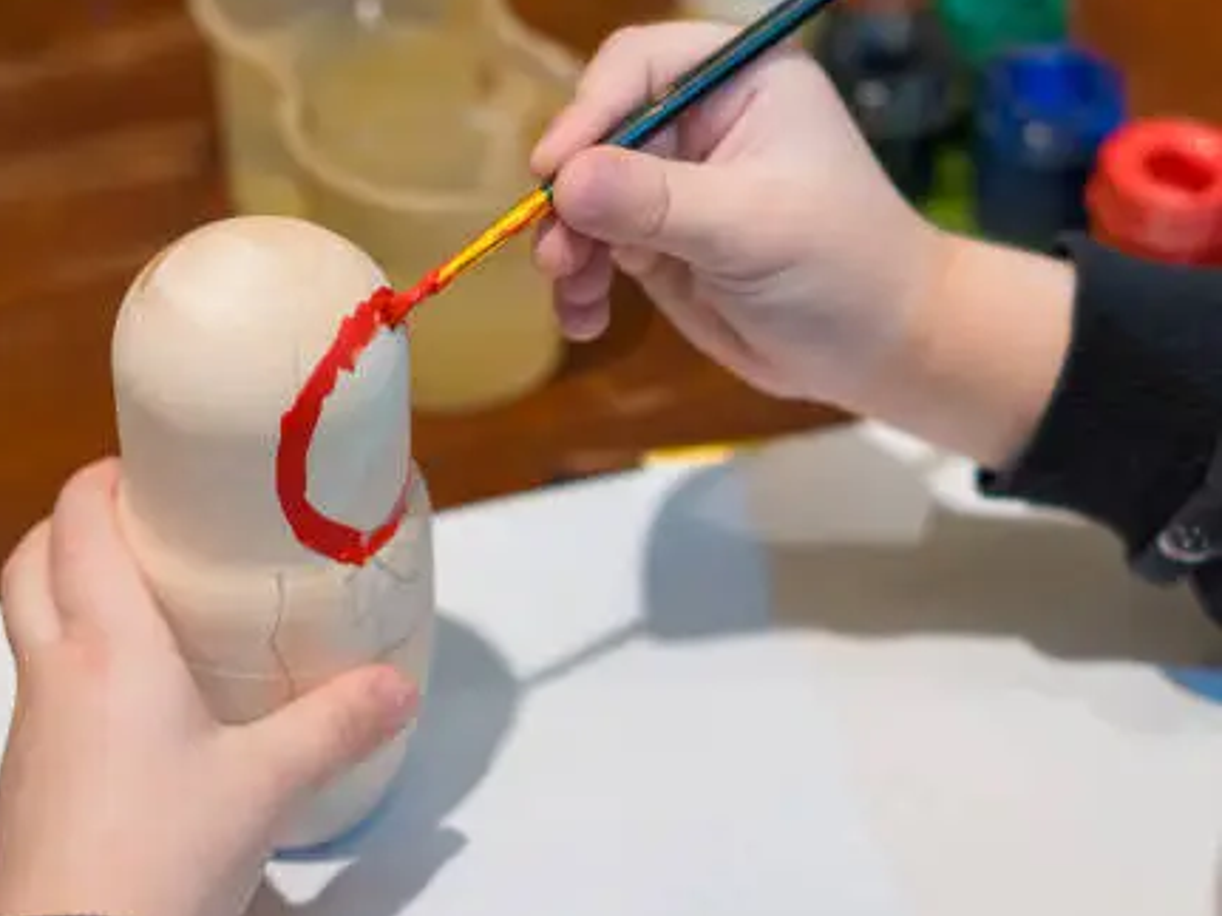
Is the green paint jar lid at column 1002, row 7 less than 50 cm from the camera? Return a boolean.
false
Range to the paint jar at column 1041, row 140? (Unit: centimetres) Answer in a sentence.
The camera depth at the paint jar at column 1041, row 140 is 69.1 cm.
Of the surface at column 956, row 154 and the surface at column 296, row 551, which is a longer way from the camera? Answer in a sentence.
Seen from the camera, of the surface at column 956, row 154 and the surface at column 296, row 551 the further one is the surface at column 956, row 154.
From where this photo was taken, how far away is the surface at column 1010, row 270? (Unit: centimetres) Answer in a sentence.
The surface at column 1010, row 270 has a depth from the camera of 60.9 cm.
